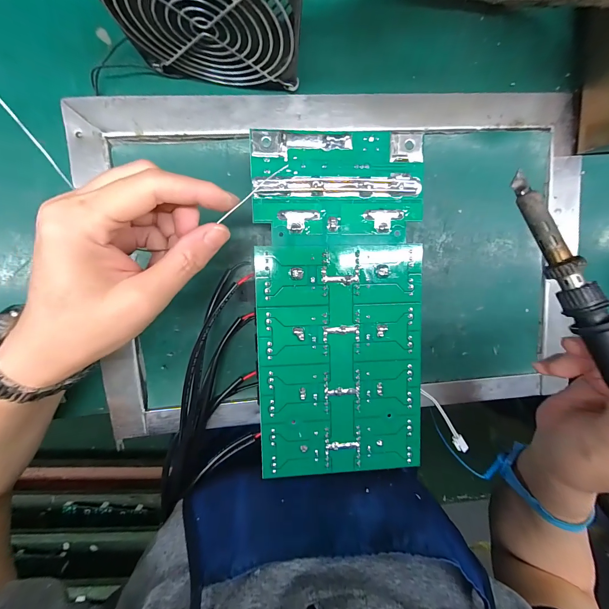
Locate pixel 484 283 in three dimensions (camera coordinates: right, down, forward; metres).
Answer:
(0.181, -0.022, 0.279)

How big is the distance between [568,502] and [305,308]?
25.5cm

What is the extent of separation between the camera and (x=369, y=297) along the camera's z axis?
0.22 metres

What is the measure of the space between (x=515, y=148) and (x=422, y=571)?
1.175ft

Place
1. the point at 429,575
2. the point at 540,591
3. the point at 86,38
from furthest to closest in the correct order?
the point at 540,591, the point at 86,38, the point at 429,575

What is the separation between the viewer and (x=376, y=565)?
20.2cm

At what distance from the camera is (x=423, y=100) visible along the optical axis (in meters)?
0.24

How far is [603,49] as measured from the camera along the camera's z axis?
0.22 meters

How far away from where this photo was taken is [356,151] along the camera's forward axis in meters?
0.20

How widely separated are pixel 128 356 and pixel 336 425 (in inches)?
7.64

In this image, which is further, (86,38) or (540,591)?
(540,591)

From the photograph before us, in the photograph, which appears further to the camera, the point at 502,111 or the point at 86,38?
the point at 502,111

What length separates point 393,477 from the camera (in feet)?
0.84

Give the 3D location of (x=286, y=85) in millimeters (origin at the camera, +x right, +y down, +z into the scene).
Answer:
(-15, -183, 229)

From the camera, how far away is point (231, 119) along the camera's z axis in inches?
9.30

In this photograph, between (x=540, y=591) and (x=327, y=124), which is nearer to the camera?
(x=327, y=124)

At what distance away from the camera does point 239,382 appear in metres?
0.27

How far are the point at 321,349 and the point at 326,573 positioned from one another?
143mm

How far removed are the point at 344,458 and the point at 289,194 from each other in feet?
0.69

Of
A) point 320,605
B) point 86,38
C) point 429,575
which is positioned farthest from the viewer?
point 86,38

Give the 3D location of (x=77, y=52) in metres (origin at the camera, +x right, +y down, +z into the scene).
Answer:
(-0.181, -0.202, 0.225)

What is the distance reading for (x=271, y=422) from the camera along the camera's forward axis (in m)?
0.23

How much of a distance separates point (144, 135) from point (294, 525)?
1.050ft
